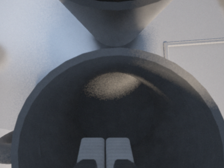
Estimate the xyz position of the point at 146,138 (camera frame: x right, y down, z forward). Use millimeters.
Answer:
(33, 53, 164)

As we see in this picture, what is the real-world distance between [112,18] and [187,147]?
78 mm

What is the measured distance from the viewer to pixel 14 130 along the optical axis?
0.064 m

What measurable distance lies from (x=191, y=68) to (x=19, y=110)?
189 millimetres

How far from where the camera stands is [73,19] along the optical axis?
0.174 m

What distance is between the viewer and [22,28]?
0.573 feet

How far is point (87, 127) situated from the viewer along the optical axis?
0.170 m

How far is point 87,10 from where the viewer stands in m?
0.064

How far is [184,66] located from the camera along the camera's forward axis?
0.173m

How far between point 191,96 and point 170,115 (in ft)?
0.170

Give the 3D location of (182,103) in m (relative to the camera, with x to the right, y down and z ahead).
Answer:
(0.037, 0.010, 0.089)

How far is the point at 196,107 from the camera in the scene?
7.5 centimetres

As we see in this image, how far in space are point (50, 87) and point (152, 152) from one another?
100mm

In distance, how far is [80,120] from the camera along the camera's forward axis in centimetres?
17.1

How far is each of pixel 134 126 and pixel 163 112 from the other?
4.3cm

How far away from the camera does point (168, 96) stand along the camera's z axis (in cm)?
10.7

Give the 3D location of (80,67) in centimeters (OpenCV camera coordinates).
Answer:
(-1.4, -0.8, 7.3)
